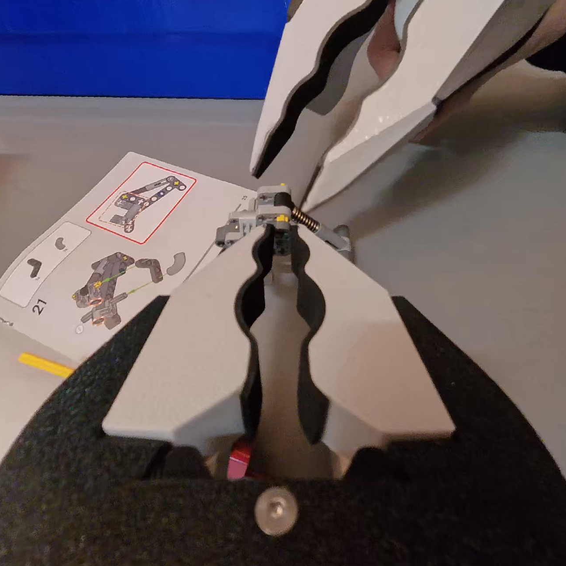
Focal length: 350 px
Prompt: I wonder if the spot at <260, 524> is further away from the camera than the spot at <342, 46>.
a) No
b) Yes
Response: a)

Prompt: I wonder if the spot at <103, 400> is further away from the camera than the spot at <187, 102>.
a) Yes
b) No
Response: b)

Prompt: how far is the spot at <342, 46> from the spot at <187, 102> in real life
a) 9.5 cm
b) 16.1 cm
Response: b)

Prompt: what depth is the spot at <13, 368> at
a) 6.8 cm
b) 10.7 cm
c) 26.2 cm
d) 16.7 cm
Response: d)

